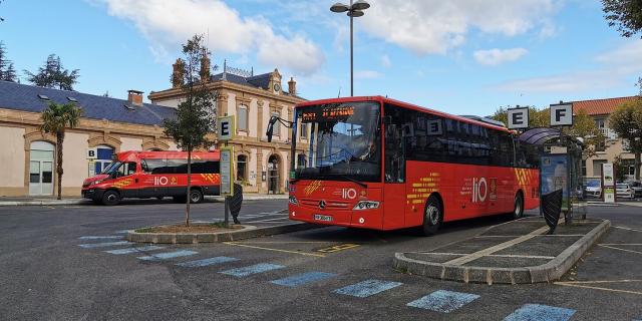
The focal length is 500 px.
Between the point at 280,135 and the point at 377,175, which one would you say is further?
the point at 280,135

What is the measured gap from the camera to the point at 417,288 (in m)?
6.75

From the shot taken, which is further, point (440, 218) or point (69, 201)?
point (69, 201)

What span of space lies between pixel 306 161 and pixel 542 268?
19.9 ft

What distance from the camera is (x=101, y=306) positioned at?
19.0ft

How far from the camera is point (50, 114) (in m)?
27.8

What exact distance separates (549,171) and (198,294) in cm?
1280

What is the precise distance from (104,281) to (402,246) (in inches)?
245

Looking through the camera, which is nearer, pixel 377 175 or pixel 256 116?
pixel 377 175

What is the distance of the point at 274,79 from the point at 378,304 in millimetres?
46308

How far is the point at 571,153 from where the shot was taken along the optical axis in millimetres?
14531

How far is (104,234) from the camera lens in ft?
42.8

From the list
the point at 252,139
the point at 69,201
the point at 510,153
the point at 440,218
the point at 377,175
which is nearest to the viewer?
the point at 377,175

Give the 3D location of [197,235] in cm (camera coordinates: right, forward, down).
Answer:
(-282, 1141, 170)

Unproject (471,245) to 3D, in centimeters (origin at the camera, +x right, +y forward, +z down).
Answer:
(298, 988, 167)

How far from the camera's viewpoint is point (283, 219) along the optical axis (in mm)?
17031

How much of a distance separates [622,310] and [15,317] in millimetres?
6669

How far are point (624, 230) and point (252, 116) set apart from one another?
122 feet

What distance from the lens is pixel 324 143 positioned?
11555 mm

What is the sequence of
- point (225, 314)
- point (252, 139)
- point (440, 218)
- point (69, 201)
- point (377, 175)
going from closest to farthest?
point (225, 314), point (377, 175), point (440, 218), point (69, 201), point (252, 139)

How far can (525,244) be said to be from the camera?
32.1 ft

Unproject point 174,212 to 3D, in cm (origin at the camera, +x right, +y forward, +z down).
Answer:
(-625, 2130, 220)

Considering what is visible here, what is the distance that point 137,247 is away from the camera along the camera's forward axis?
10719 mm
